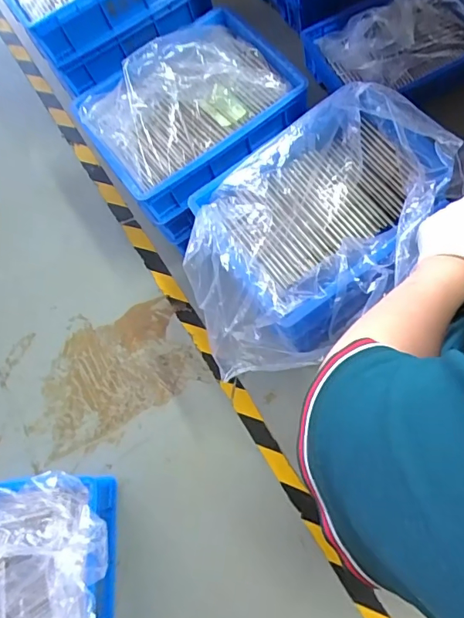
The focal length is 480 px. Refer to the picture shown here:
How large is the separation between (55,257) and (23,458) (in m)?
0.466

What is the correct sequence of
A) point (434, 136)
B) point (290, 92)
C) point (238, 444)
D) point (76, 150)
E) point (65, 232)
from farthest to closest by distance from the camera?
1. point (76, 150)
2. point (65, 232)
3. point (238, 444)
4. point (290, 92)
5. point (434, 136)

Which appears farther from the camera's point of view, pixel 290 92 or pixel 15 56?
pixel 15 56

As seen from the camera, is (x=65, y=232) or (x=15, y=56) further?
(x=15, y=56)

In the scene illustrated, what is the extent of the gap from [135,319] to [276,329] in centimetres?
48.2

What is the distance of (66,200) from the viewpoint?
48.25 inches

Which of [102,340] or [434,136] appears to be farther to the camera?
[102,340]

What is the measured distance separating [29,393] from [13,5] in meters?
0.849

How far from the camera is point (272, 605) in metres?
1.024

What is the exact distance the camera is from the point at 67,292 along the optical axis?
1218mm

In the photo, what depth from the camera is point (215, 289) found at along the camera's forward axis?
0.792 metres

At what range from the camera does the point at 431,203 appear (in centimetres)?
71.7

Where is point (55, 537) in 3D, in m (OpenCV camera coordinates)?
(-0.310, 0.401, 0.911)

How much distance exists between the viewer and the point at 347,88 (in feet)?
2.786

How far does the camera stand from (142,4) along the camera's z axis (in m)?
1.050

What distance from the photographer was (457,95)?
1.212 meters

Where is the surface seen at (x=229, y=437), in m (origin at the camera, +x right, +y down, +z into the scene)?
(-0.003, 0.277, 1.070)

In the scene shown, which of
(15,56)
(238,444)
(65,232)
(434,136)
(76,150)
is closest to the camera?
(434,136)

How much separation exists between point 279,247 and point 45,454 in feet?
2.289

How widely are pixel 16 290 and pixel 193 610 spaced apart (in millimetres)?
809

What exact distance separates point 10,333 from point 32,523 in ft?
1.457

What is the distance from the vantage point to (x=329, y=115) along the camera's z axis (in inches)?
33.33

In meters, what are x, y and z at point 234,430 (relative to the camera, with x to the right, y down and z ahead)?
(0.007, 0.262, 1.070)
